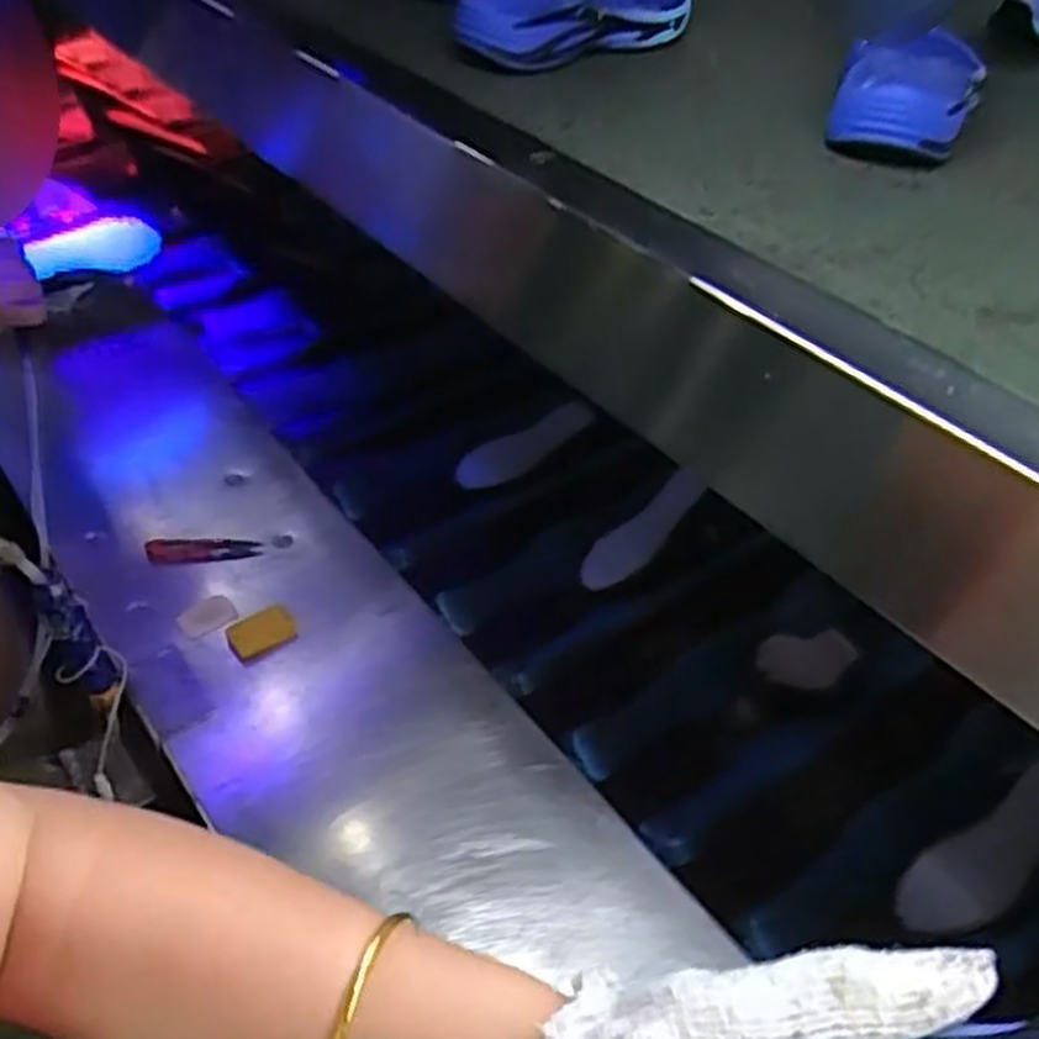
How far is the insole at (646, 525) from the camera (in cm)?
93.2
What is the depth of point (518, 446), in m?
1.038
